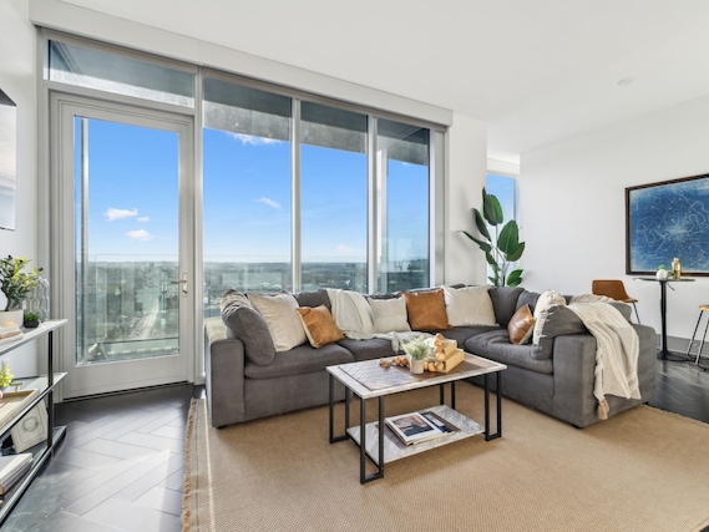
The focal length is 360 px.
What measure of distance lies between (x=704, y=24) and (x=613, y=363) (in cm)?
295

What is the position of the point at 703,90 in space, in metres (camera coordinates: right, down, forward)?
(4.07, -2.05, 3.96)

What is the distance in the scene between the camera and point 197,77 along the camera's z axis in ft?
10.9

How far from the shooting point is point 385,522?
147cm

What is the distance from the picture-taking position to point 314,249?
12.9 feet

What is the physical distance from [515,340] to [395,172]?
2533mm

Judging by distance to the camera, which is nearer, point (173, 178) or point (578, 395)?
point (578, 395)

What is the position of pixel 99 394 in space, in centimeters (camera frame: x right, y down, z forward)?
(-207, 104, 299)

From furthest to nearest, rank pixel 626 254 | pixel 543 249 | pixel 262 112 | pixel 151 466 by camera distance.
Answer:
pixel 543 249 → pixel 626 254 → pixel 262 112 → pixel 151 466

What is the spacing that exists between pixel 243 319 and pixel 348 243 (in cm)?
193

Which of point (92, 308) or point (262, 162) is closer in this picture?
point (92, 308)

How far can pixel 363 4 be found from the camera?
2.68m

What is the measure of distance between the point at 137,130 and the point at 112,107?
224mm

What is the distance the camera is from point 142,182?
319cm

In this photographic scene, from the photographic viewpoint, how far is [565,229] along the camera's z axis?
5713 millimetres

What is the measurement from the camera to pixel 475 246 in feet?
16.0

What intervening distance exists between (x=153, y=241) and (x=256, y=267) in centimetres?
92

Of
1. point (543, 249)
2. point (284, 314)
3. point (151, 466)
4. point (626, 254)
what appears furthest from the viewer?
point (543, 249)

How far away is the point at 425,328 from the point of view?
348 cm

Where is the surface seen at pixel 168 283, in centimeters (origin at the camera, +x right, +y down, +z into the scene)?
(-166, 16, 328)

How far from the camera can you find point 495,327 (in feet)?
11.6

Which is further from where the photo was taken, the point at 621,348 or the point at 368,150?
the point at 368,150

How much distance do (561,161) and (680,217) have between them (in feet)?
6.45
